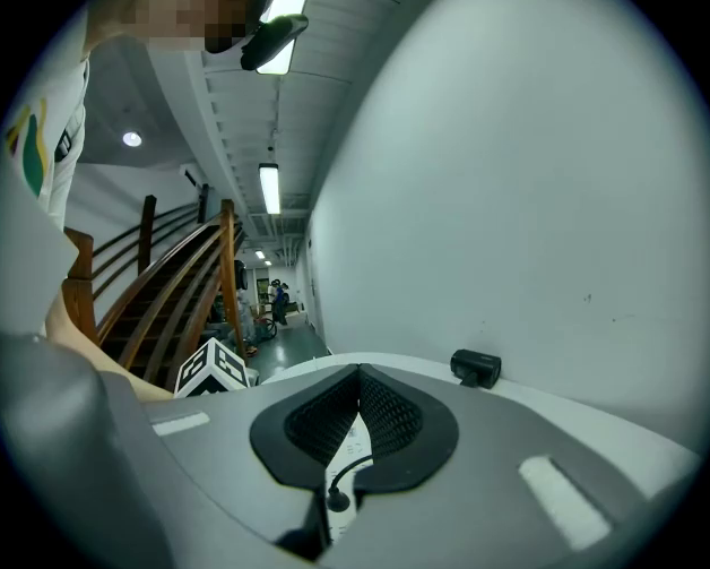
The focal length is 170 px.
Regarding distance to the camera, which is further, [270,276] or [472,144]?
[270,276]

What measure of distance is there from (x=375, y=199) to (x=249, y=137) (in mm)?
1588

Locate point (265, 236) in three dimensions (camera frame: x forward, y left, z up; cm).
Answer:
(356.8, 205.6, 107.7)

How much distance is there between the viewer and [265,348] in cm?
267.9

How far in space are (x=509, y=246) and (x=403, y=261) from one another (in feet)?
1.29

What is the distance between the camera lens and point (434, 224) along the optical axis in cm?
48.1

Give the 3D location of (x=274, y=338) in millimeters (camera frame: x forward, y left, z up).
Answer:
(3262, 1670, -1123)

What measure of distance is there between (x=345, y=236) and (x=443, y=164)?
0.91 metres

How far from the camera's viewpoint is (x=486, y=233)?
0.33 meters

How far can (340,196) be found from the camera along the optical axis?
1249 millimetres

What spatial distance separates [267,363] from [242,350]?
0.39 meters

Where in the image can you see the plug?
(337, 500)

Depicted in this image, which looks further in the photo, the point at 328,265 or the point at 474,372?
the point at 328,265

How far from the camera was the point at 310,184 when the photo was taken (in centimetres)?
232.2

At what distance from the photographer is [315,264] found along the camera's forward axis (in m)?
2.59

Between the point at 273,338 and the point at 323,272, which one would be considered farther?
the point at 273,338

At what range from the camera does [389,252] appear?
737 mm

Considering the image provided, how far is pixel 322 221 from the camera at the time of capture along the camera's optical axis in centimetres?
191.4
